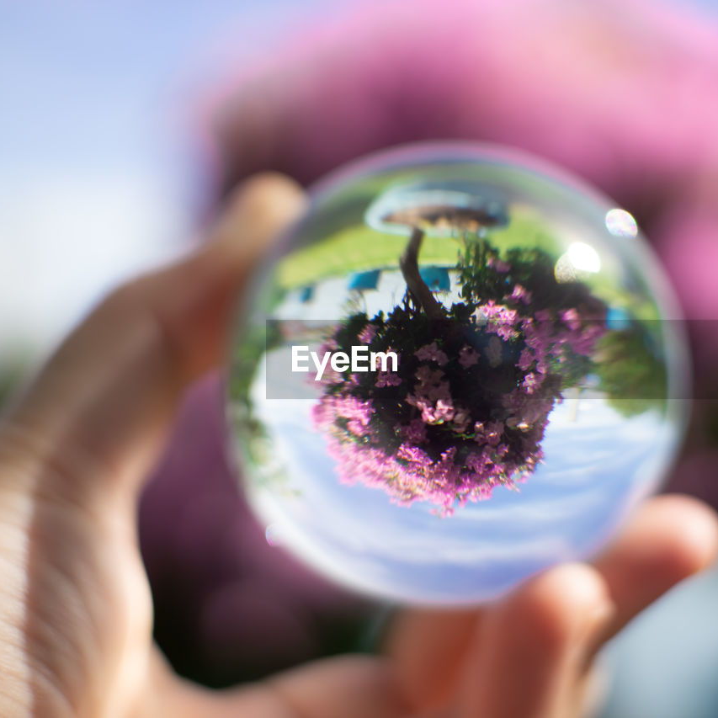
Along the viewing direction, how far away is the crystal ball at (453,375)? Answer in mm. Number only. 181
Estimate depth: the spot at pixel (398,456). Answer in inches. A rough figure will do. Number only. 7
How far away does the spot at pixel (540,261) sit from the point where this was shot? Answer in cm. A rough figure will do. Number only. 19
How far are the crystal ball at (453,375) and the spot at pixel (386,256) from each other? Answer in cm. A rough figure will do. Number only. 2
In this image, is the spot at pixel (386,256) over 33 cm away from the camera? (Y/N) N
